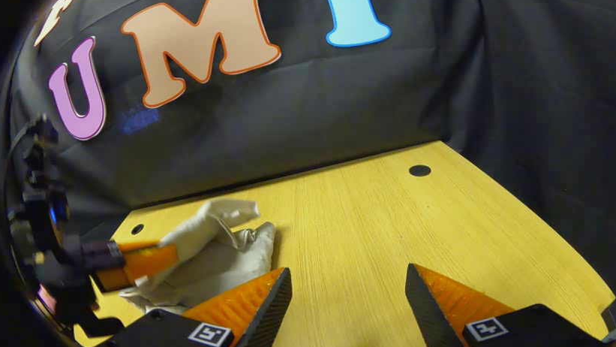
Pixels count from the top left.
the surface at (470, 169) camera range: 49.0 centimeters
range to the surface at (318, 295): 32.9 centimeters
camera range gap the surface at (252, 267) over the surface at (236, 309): 26.4 centimeters
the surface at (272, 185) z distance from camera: 69.4 centimeters
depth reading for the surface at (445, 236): 35.2 centimeters
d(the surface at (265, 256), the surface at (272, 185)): 32.9 centimeters
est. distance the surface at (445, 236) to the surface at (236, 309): 37.4 centimeters
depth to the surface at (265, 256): 38.9 centimeters
